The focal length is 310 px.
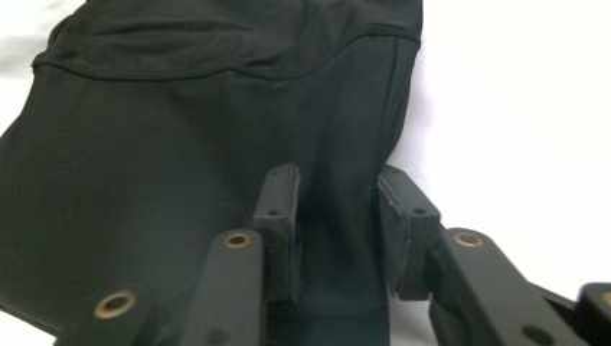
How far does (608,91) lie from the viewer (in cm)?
15.9
